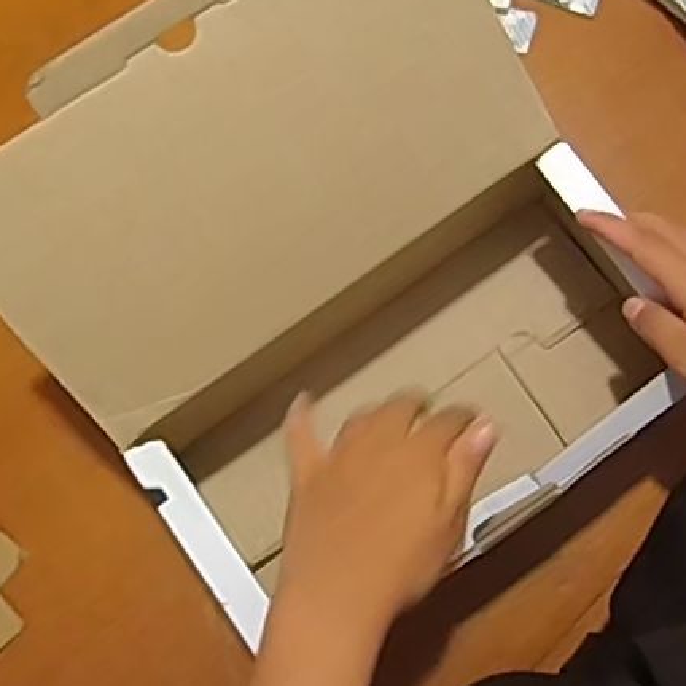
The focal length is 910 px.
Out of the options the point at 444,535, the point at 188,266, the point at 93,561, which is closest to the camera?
the point at 444,535

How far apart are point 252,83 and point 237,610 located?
0.822 ft

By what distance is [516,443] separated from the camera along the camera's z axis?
0.53 m

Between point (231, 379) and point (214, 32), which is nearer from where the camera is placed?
point (214, 32)

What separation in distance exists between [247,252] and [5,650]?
279 mm

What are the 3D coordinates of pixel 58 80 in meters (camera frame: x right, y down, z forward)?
(-0.122, -0.113, 0.405)

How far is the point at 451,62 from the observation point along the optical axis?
17.73 inches

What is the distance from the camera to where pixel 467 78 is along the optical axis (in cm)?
45.5

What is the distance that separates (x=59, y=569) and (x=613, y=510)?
12.94 inches

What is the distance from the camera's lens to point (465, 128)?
463 mm

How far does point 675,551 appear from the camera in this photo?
1.462ft

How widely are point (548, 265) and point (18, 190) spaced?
0.998ft

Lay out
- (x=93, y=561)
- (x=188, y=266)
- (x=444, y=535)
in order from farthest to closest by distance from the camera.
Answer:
(x=93, y=561) > (x=188, y=266) > (x=444, y=535)

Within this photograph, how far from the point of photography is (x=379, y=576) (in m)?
0.40

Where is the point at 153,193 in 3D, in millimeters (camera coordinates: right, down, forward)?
(-87, -70, 435)

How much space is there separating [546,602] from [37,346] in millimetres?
307

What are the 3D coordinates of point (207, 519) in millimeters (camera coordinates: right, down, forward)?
(-65, 87, 458)

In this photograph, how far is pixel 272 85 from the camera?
43.6 centimetres

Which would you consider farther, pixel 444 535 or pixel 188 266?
pixel 188 266

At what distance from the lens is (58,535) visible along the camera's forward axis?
0.56 metres

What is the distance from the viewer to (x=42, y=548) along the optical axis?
562 mm

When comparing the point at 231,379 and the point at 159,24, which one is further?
the point at 231,379

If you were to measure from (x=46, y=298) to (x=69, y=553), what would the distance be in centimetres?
19.3
